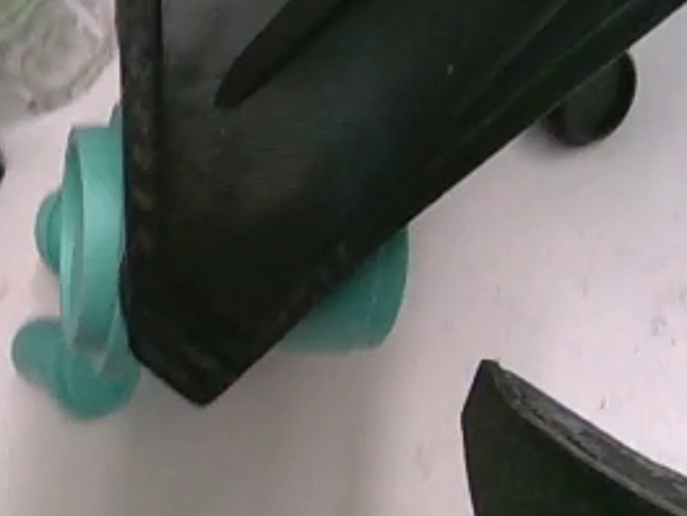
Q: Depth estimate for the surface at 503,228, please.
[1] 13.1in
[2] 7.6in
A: [1] 13.1in
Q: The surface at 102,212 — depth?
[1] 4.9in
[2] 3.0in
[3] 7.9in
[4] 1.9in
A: [1] 4.9in
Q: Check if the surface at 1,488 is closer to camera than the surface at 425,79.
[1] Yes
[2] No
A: [2] No
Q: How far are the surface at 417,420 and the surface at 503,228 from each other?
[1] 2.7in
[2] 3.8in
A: [1] 2.7in
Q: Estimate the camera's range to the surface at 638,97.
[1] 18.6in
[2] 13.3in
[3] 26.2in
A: [2] 13.3in
